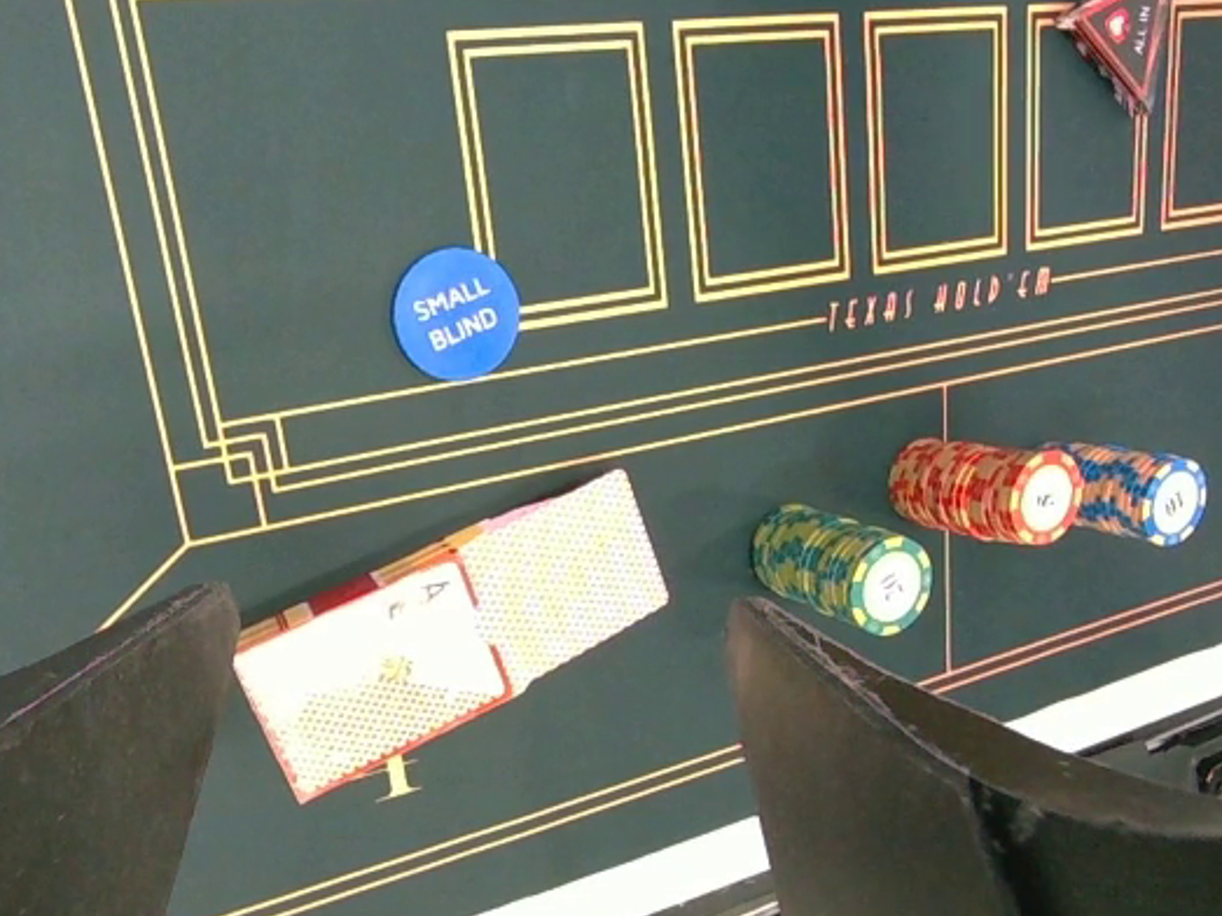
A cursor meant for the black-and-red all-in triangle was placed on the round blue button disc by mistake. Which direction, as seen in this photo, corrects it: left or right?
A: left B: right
B: right
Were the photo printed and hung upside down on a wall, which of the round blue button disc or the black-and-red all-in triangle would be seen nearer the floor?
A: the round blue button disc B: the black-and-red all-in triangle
B: the black-and-red all-in triangle
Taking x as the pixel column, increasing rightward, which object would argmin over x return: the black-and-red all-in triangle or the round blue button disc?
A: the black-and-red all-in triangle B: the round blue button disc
B: the round blue button disc
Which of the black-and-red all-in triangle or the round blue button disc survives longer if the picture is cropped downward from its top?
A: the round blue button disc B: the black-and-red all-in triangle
A: the round blue button disc
